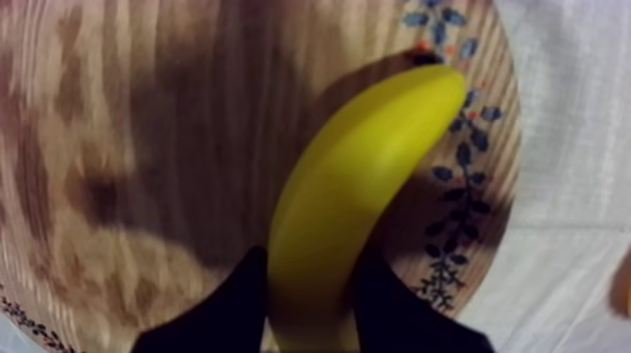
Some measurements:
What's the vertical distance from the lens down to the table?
11.9 centimetres
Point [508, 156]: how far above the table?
1.5 centimetres
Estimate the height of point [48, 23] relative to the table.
0.0 centimetres
